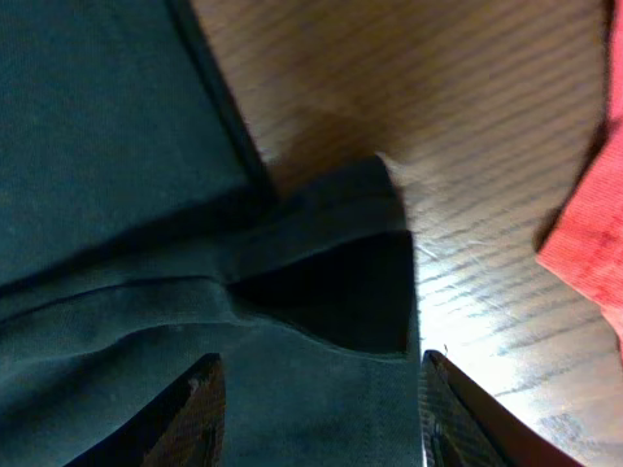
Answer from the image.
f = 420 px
range to the dark cloth at <113, 260> from gripper tips - 9 cm
